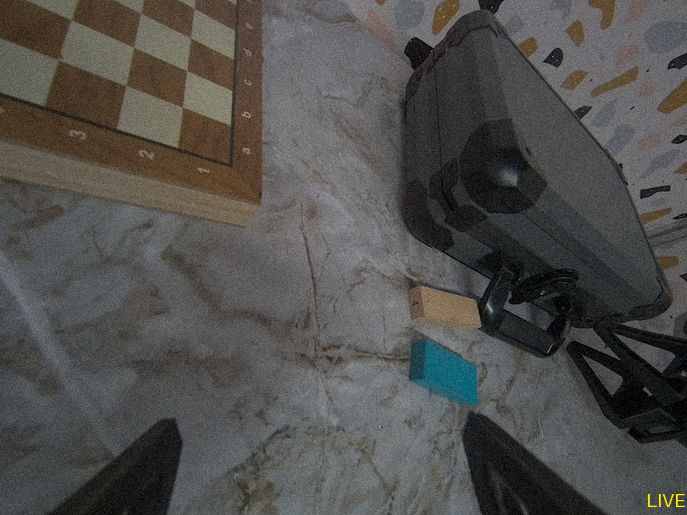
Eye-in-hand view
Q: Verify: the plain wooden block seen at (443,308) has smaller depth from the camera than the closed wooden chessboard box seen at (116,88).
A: no
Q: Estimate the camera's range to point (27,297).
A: 11.1 centimeters
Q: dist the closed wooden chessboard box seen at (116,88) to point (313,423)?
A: 19.3 centimeters
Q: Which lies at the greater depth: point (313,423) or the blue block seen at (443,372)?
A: the blue block seen at (443,372)
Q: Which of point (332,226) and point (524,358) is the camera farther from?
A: point (524,358)
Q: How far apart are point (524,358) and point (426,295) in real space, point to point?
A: 16.3 centimeters
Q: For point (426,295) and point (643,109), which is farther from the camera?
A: point (643,109)
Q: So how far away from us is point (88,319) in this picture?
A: 12.0 centimeters
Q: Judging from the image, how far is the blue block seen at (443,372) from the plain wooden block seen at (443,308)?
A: 5.0 centimeters
